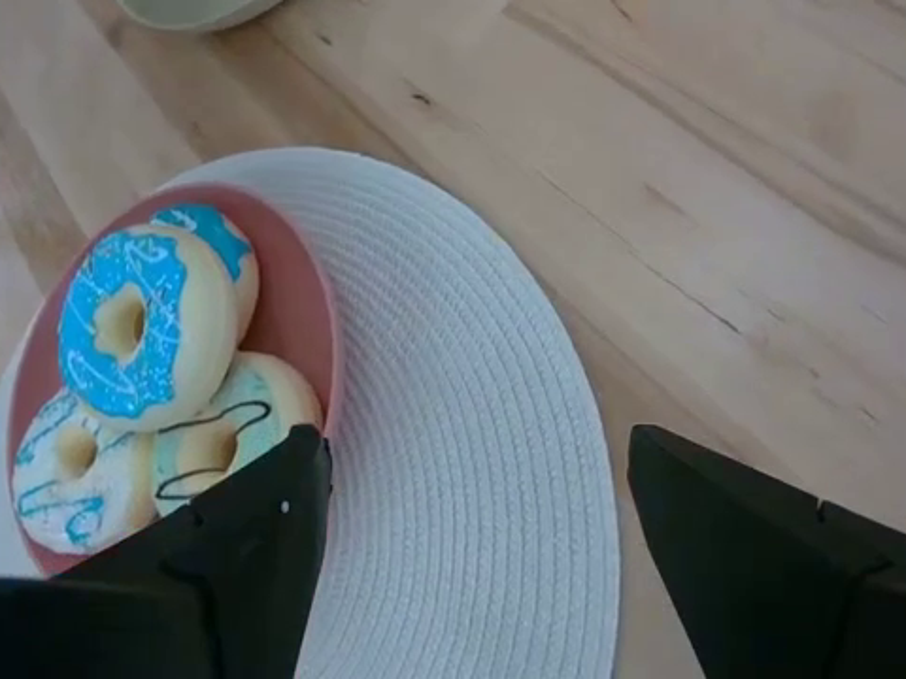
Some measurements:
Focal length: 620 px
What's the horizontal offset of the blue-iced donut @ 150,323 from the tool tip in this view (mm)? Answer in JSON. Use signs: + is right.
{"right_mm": -113}
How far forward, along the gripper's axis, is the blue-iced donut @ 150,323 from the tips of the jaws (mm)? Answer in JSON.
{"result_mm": 122}
